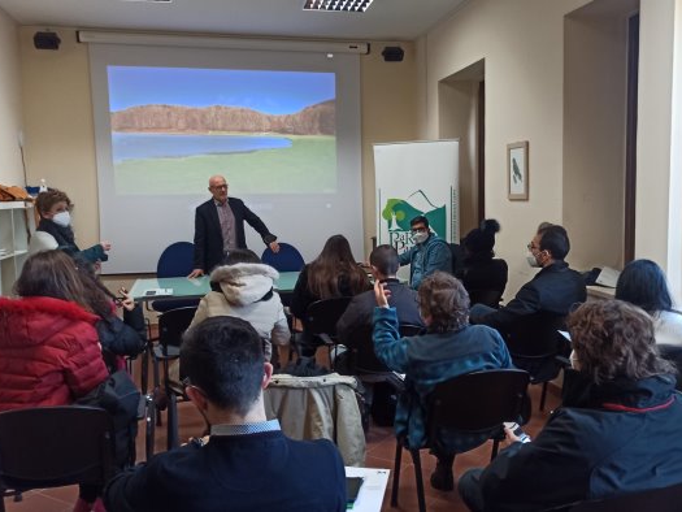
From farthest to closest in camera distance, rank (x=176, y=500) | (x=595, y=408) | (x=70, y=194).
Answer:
(x=70, y=194)
(x=595, y=408)
(x=176, y=500)

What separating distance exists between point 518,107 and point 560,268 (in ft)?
5.98

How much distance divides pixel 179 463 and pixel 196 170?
226 inches

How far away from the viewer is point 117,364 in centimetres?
297

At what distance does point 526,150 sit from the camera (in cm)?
470

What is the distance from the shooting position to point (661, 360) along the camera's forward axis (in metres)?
1.60

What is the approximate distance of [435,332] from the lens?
2.50 metres

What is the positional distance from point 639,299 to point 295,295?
2102 mm

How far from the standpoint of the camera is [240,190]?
22.4 feet

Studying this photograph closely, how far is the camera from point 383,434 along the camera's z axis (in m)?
3.66

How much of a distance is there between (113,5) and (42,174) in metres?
1.84

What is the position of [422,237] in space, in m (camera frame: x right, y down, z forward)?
(0.65, -0.15, 5.05)

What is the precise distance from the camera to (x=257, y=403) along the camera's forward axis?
4.25ft

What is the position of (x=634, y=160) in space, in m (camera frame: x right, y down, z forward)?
(2.01, -0.65, 4.30)

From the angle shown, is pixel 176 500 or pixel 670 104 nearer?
pixel 176 500

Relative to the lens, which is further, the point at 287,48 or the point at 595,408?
the point at 287,48

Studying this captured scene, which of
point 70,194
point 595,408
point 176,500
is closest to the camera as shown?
point 176,500

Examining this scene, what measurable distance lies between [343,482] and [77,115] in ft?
19.9

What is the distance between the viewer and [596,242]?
14.1 feet

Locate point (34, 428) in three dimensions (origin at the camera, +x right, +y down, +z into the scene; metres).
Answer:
(-0.97, 0.55, 2.09)

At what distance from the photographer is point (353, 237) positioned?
280 inches

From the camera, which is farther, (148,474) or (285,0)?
(285,0)

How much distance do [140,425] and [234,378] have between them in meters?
2.97
